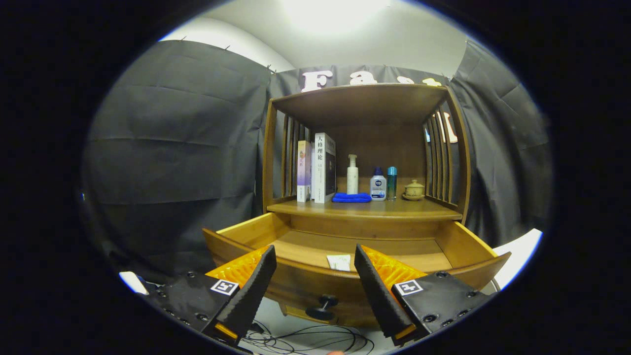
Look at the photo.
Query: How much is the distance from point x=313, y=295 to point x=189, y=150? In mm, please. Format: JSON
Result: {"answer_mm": 901}
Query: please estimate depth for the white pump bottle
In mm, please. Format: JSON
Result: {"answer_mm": 580}
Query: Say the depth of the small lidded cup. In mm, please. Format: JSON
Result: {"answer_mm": 494}
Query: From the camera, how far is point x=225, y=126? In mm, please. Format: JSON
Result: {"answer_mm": 809}
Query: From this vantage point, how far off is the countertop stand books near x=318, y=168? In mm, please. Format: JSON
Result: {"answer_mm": 520}
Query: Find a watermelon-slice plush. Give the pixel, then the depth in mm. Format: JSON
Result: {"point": null, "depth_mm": null}
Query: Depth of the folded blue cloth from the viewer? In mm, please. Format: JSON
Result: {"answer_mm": 522}
